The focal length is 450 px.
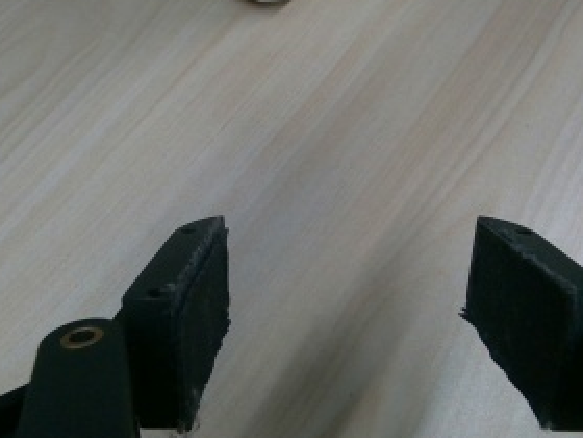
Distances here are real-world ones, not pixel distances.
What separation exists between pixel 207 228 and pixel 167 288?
0.024m

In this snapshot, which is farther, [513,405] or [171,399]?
[513,405]

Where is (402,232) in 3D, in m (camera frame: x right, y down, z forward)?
(0.038, 0.005, 0.152)

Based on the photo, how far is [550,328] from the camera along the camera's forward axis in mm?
74

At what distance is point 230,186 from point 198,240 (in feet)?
0.243

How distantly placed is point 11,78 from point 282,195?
0.390 feet

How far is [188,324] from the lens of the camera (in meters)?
0.074

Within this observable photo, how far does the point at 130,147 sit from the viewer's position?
16.8 centimetres

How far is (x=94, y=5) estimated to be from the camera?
191 millimetres

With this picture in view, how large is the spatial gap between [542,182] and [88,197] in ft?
0.527

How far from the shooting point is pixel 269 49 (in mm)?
179

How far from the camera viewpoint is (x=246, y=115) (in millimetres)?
170

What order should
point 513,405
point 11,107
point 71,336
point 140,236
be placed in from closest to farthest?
point 71,336
point 513,405
point 140,236
point 11,107

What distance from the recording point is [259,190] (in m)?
0.160

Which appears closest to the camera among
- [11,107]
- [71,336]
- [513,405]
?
[71,336]

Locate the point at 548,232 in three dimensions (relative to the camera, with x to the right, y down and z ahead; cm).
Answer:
(8.8, 0.5, 15.0)

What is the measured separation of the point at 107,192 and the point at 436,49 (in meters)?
0.136

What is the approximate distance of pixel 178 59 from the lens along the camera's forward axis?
0.591 feet

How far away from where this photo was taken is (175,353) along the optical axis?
0.230ft

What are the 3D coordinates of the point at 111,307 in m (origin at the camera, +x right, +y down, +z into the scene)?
(-0.058, 0.029, 0.149)

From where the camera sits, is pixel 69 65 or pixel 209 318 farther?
pixel 69 65

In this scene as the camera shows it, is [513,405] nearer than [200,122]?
Yes

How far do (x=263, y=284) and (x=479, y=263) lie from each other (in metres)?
0.072
